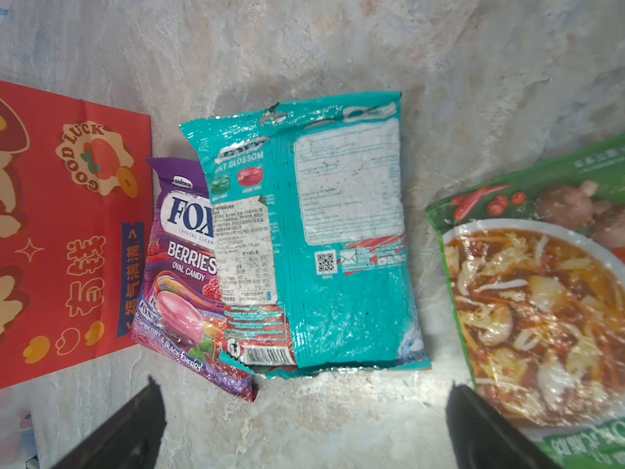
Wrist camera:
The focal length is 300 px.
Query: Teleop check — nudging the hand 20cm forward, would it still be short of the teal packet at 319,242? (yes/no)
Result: no
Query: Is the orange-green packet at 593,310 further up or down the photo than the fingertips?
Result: In the photo, the orange-green packet at 593,310 appears further up.
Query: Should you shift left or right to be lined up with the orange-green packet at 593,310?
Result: Pretty sure it's right.
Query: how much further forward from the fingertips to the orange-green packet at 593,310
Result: Estimated 3.5cm.
